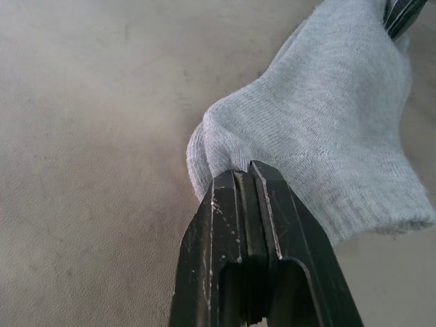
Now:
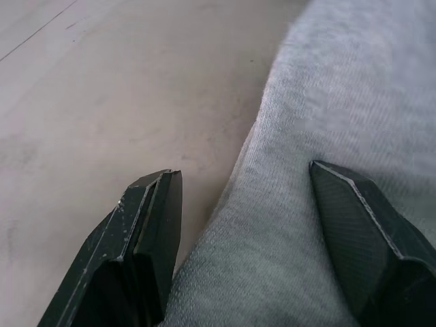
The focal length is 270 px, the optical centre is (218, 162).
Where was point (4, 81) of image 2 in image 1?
out of view
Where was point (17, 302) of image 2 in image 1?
[138, 76]
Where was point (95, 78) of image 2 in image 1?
out of view
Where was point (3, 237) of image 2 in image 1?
[129, 40]
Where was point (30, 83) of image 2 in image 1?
out of view
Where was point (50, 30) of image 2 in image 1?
out of view
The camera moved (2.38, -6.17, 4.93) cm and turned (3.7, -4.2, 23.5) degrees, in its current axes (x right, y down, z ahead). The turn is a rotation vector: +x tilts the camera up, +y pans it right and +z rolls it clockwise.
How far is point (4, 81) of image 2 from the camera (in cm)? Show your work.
Match in image 1: out of view, so can't triangulate
Depth ≈ 16.4 cm
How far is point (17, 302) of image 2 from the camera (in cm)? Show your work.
Match in image 1: (138, 76)
Lens distortion: too large to triangulate
Depth ≈ 8.6 cm
